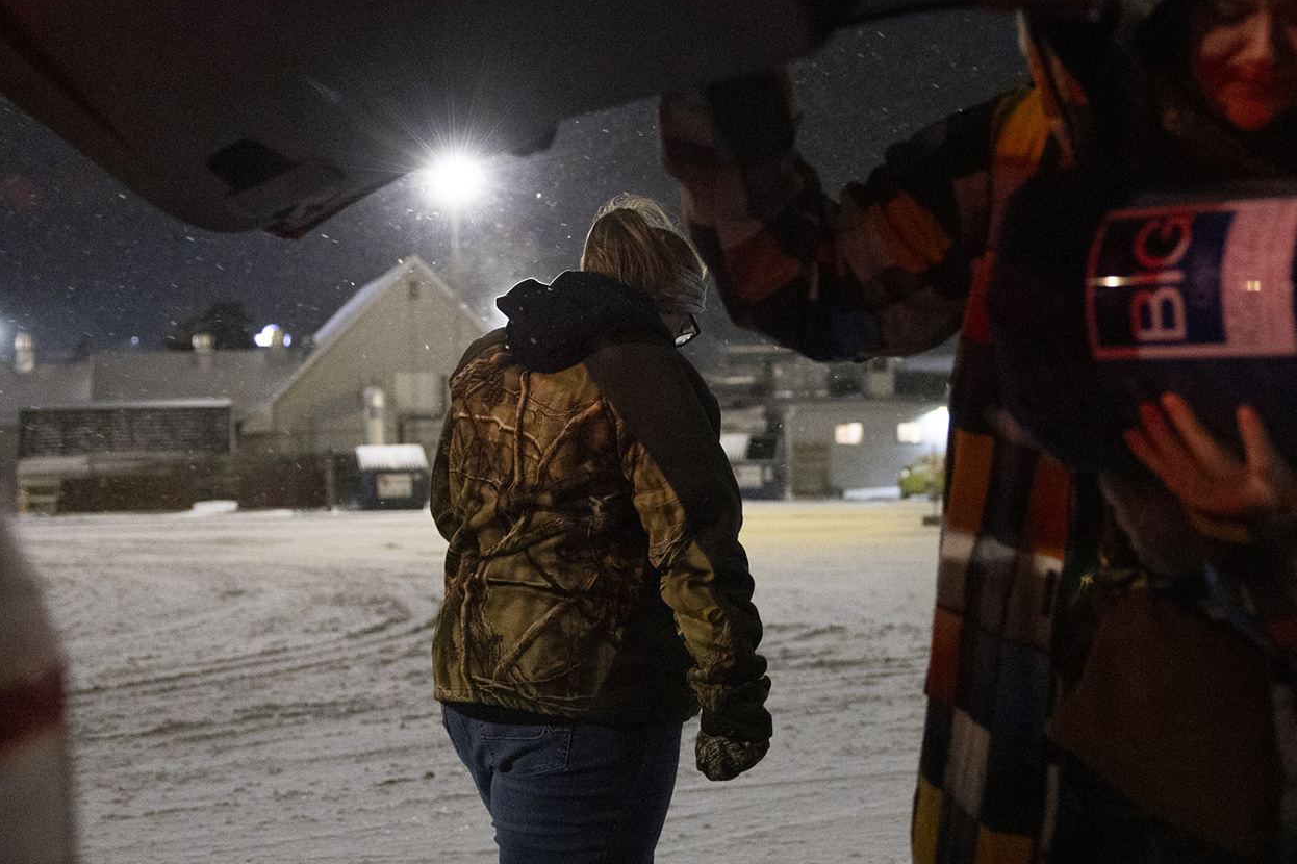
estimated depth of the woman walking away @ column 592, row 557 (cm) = 255
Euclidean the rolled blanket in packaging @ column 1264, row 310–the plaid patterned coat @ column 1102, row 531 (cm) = 37
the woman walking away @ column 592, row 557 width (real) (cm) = 44
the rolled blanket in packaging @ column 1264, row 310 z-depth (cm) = 136
